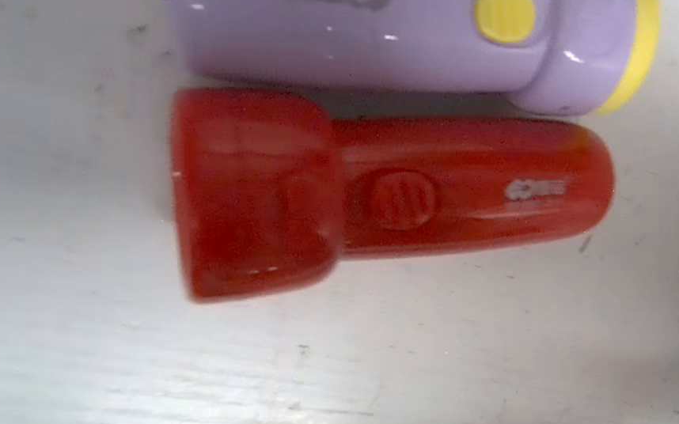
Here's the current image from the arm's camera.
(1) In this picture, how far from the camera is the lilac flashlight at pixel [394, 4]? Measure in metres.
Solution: 0.118 m
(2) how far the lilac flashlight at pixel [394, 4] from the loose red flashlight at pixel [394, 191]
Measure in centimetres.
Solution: 3.8 cm
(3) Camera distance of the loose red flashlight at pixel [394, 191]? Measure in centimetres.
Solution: 12.4 cm
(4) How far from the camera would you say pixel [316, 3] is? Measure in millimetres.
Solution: 115 mm
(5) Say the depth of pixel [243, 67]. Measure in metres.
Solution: 0.120 m
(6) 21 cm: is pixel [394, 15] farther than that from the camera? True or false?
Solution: false
